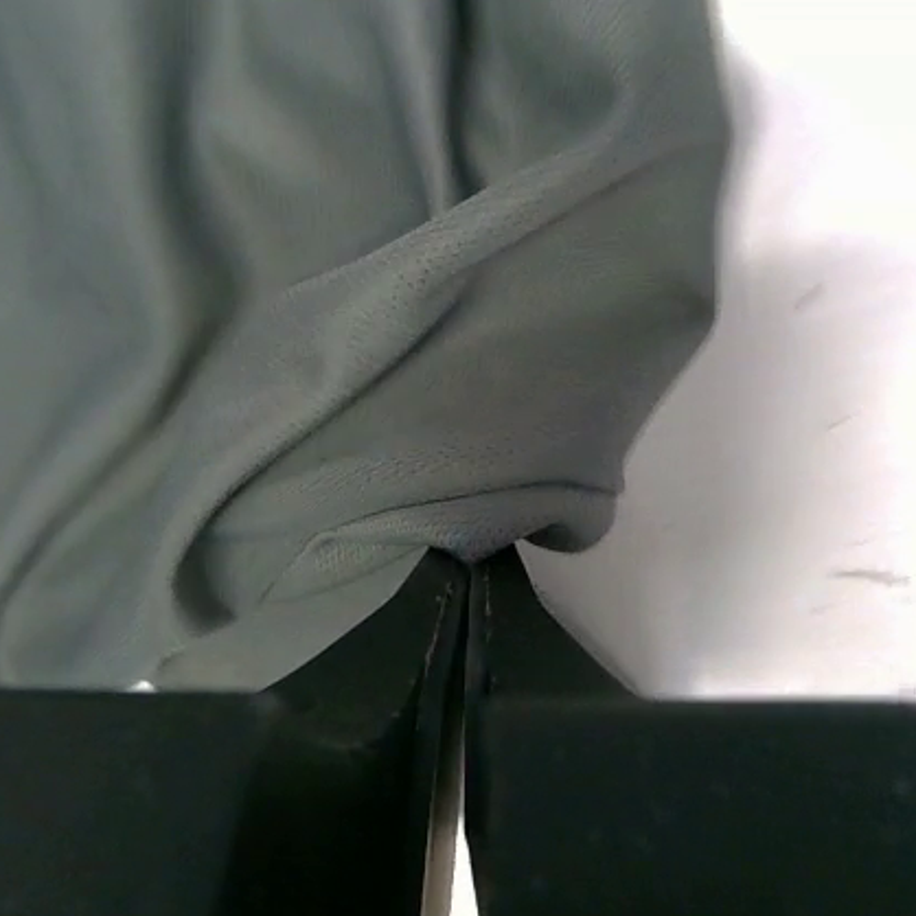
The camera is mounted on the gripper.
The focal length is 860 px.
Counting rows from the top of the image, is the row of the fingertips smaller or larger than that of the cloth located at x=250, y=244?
larger

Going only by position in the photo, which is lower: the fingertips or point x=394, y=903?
point x=394, y=903

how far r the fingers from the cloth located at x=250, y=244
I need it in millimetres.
73

